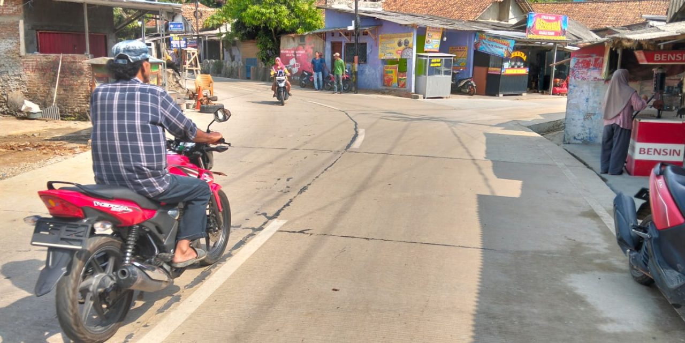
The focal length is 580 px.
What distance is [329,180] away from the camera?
27.6ft

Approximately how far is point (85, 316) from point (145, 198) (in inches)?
32.7

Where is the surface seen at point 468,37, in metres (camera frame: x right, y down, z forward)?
(5.86, -6.21, 26.80)

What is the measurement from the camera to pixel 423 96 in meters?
24.2

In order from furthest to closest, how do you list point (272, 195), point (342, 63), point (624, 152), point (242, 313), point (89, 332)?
1. point (342, 63)
2. point (624, 152)
3. point (272, 195)
4. point (242, 313)
5. point (89, 332)

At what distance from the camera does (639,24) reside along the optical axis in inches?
1057

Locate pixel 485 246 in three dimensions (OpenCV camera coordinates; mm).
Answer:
(1407, 734, 5664)

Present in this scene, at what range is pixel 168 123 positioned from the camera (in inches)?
155

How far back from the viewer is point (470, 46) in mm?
26859

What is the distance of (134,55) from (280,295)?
203 centimetres

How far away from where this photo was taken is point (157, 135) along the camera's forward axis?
3.87 meters

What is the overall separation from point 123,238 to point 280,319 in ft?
3.92

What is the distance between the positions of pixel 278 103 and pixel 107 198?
650 inches

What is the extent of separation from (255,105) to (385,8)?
26383 mm

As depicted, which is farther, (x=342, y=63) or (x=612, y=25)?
(x=612, y=25)

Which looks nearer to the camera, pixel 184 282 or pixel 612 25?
pixel 184 282

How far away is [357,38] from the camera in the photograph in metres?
27.1

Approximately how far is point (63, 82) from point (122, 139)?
12.2 meters

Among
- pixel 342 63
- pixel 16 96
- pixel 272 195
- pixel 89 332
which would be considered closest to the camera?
pixel 89 332

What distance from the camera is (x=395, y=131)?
13.6m

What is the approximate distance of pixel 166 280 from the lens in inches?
156

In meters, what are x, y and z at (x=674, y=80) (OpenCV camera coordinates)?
(5.84, -1.60, 10.14)

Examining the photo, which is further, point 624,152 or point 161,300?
point 624,152
